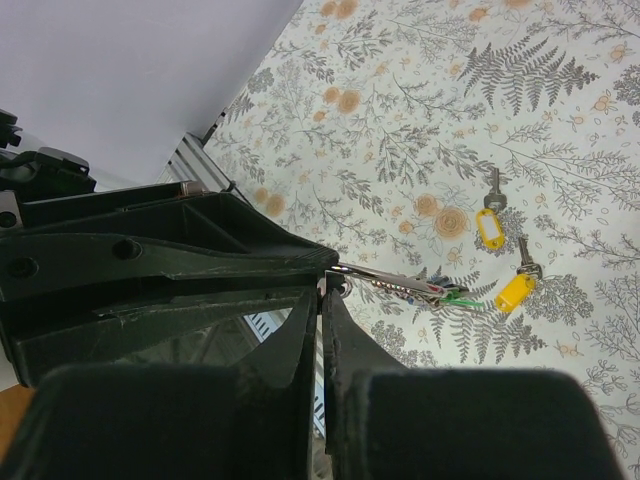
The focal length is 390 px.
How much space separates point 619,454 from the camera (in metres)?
0.353

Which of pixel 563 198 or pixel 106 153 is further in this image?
pixel 106 153

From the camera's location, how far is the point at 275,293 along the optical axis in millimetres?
156

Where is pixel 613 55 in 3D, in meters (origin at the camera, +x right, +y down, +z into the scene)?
(0.317, -0.207, 0.423)

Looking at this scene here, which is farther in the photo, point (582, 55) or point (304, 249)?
point (582, 55)

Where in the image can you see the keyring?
(400, 281)

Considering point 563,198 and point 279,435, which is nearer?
point 279,435

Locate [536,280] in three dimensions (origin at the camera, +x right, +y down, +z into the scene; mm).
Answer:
(229, 39, 417)

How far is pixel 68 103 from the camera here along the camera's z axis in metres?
0.668

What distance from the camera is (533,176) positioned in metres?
0.441

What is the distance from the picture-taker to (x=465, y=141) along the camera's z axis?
0.494 metres

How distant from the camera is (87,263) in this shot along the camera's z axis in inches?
5.54

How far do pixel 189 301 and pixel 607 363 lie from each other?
400 mm

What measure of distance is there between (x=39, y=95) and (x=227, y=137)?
1.010 feet

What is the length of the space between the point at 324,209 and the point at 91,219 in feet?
1.475

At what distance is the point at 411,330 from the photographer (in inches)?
18.91

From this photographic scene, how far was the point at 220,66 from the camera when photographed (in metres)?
0.783
